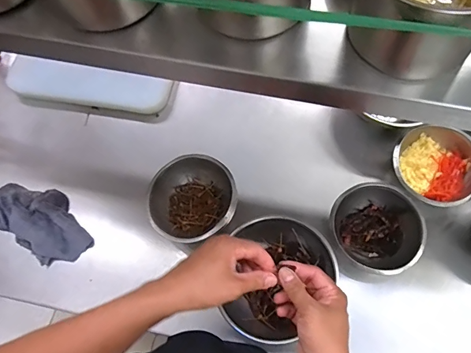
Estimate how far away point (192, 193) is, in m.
0.655
